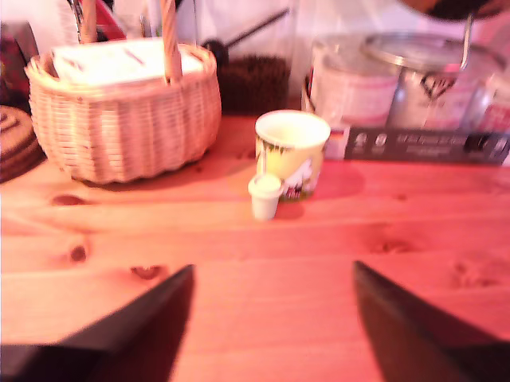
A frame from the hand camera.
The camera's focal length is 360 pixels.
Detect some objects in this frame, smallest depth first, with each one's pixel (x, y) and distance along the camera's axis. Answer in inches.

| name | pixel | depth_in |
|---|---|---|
| yellow paper cup | [290, 145] | 14.3 |
| small white cup | [265, 190] | 14.3 |
| wicker basket | [123, 132] | 14.6 |
| white paper stack | [131, 60] | 16.4 |
| white can | [350, 87] | 17.4 |
| brown woven coaster | [21, 150] | 17.5 |
| black cardboard tray | [382, 143] | 18.9 |
| black long-handled utensil | [220, 49] | 21.9 |
| glass jar | [257, 37] | 24.1 |

